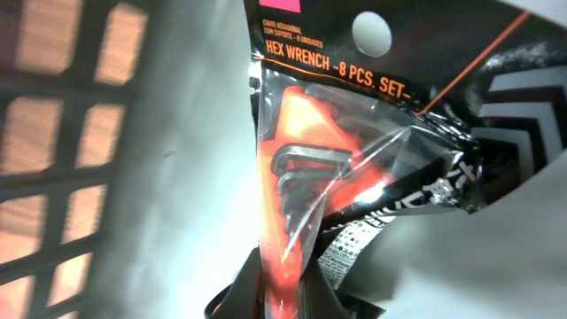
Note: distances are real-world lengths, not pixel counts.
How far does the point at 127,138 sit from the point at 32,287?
0.07 meters

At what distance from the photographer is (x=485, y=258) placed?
9.8 centimetres

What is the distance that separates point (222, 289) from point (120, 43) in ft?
0.38

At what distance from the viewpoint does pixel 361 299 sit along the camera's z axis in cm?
11.3

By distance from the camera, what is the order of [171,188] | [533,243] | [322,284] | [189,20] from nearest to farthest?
[322,284] < [533,243] < [189,20] < [171,188]

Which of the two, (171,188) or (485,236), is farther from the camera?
(171,188)

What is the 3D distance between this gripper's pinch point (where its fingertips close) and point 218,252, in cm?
5.3

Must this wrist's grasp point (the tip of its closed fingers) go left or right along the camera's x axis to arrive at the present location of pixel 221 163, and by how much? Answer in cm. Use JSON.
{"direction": "left", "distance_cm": 2.7}

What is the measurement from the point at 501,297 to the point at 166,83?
0.15 meters

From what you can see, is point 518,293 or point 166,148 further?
point 166,148

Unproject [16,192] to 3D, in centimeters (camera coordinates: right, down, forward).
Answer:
(-9.5, 1.2, 10.1)

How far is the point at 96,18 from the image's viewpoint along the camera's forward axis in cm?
9.7

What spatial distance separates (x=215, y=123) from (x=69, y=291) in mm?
110

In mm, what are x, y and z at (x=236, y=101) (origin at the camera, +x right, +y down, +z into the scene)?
(-20, -25, 124)

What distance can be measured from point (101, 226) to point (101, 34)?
90mm

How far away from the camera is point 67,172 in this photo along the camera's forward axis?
0.373ft

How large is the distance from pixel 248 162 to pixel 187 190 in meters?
0.04

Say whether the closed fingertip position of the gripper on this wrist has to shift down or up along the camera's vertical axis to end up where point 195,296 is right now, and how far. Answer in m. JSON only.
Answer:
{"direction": "down", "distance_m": 0.036}

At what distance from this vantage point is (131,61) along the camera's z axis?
0.370ft

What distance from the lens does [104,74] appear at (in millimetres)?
107

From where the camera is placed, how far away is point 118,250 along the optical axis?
148 mm

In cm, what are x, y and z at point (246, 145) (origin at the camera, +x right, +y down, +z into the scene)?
(-1.6, -0.6, 12.6)

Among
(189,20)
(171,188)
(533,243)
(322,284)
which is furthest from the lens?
(171,188)

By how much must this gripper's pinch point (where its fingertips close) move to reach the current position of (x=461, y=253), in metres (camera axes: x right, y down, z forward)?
(0.063, -0.001, 0.004)

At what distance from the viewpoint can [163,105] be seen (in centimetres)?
12.6

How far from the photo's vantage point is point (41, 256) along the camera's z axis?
0.394 feet

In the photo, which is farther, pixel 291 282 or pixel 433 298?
pixel 433 298
